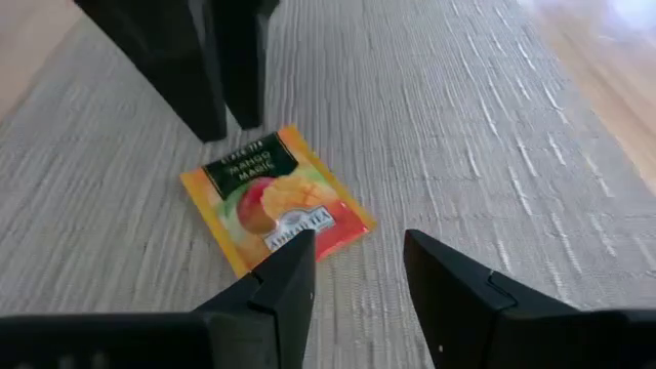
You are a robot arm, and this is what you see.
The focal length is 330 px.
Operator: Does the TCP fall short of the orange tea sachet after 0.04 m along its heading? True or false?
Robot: true
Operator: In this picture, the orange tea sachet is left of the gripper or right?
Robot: left
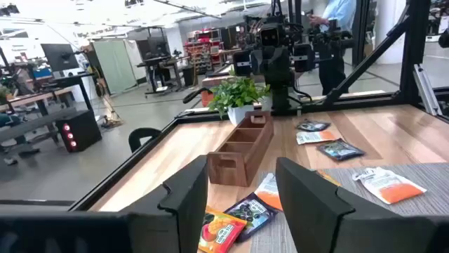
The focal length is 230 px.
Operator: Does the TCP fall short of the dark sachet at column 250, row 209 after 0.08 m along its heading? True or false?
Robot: true
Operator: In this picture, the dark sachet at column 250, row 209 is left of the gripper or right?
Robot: right
